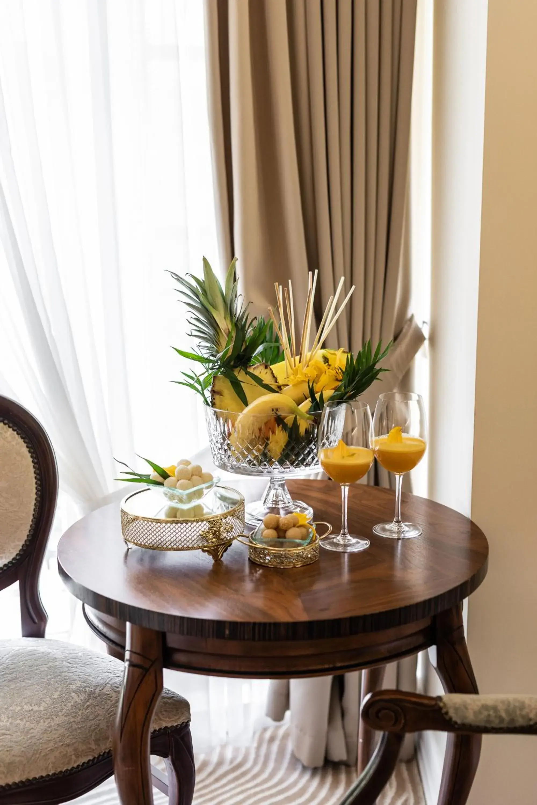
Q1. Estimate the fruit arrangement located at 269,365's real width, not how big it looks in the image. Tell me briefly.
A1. Roughly 0.29 m.

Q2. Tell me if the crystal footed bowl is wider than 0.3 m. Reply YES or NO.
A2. NO

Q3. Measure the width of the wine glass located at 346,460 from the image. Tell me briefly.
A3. 0.07 m, roughly.

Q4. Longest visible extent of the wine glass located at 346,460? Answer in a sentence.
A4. I'd put the wine glass located at 346,460 at 0.20 m.

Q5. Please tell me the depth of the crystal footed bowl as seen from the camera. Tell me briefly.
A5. About 1.59 m.

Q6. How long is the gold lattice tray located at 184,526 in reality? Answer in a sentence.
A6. It comes to about 0.16 m.

